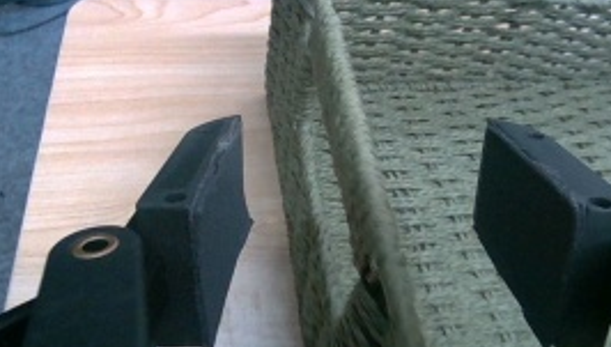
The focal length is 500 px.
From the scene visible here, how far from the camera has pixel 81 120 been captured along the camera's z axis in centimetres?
26.7

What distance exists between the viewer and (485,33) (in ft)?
0.89

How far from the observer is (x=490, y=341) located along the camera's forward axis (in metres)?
0.21

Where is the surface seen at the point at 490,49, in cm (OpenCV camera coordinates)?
(10.7, -7.2, 28.1)

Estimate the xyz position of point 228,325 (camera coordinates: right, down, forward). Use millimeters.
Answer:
(-32, 63, 211)

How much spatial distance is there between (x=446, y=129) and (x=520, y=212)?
19.2cm

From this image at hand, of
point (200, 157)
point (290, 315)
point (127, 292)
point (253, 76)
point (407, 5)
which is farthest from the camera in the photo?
point (253, 76)

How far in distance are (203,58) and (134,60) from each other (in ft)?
0.13

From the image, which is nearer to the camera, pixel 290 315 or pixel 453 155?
pixel 290 315

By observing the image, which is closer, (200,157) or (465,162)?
(200,157)

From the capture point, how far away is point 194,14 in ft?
1.10

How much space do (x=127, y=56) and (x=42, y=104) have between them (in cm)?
85.8

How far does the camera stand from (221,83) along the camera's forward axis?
0.30m

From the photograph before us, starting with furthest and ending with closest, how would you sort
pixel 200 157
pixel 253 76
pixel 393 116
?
pixel 253 76 > pixel 393 116 > pixel 200 157

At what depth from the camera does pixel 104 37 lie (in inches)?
12.21

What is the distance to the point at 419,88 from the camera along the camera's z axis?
0.951 feet

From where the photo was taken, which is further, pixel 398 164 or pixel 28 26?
pixel 28 26

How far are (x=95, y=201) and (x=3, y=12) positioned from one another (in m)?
1.20

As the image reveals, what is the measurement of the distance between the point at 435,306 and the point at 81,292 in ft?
0.58

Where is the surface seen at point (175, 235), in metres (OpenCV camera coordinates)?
(-0.019, 0.009, 0.075)

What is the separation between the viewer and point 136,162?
0.26m

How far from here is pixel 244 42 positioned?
12.71 inches

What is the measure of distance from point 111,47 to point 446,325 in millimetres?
247
